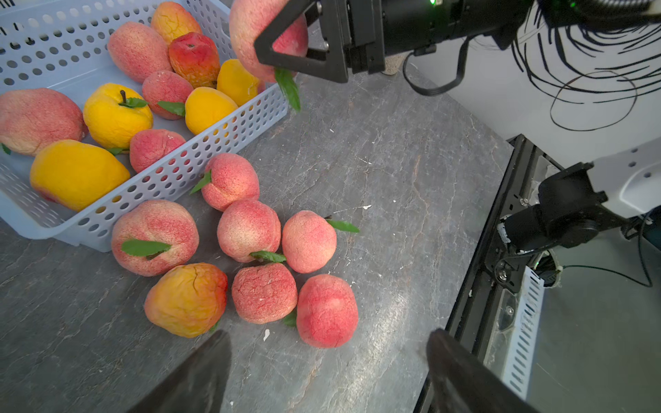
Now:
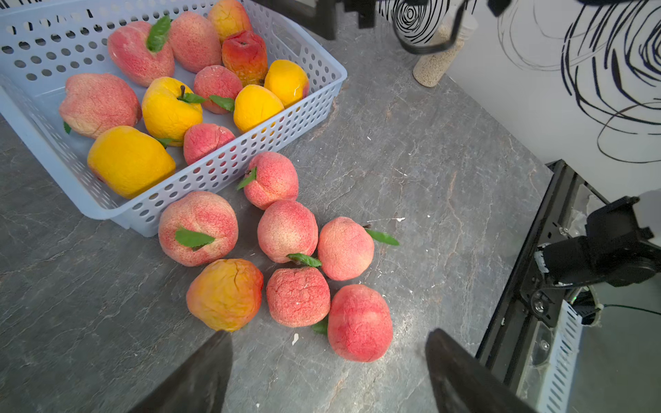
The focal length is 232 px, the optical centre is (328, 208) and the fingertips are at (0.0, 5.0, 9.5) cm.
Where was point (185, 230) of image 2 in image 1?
[136, 240]
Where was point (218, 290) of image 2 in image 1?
[175, 296]
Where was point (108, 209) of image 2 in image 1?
[50, 227]
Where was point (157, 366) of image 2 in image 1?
[124, 379]
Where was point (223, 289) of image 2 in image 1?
[181, 294]
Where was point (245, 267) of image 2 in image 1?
[205, 270]
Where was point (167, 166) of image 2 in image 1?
[121, 176]
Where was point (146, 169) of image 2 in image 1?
[102, 180]
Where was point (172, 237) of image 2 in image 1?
[122, 248]
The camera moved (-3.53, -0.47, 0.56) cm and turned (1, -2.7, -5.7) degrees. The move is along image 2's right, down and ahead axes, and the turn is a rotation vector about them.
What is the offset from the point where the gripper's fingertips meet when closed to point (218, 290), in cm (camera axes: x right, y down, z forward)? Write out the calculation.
Match in image 1: (175, 296)
Lens distortion: small
Without the rotation = (175, 296) rotated by (-1, 2.7, 5.7) degrees = (181, 283)
Parallax in x = 181 - 218 = -37 px
Pixels from centre = 181 - 328 = -147 px
Depth = (focal length * move right - pixels from centre * move ahead) / parallax = (232 * (-3.53) - (-147) * 0.56) / (-37) = (-818.96 - (-82.32)) / (-37) = -736.64 / (-37) = 19.9 cm
Right of the camera ≈ -9.5 cm
Down from the camera ≈ 6.7 cm
From the fingertips = (right, down, depth) - fingertips = (-9.5, 6.7, 19.9) - (0.0, 5.0, 9.5) = (-9.5, 1.7, 10.4) cm
Between the fingers? no
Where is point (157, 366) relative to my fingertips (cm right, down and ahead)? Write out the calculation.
Match in image 1: (124, 379)
Lens distortion: small
Without the rotation = (124, 379) rotated by (-1, 2.7, 5.7) degrees = (125, 358)
Parallax in x = 125 - 157 = -32 px
Pixels from centre = 125 - 328 = -203 px
Depth = (focal length * move right - pixels from centre * move ahead) / parallax = (232 * (-3.53) - (-203) * 0.56) / (-32) = (-818.96 - (-113.68)) / (-32) = -705.28 / (-32) = 22.0 cm
Right of the camera ≈ -16.2 cm
Down from the camera ≈ 14.1 cm
From the fingertips = (right, down, depth) - fingertips = (-16.2, 14.1, 22.0) - (0.0, 5.0, 9.5) = (-16.2, 9.1, 12.5) cm
Between the fingers? no
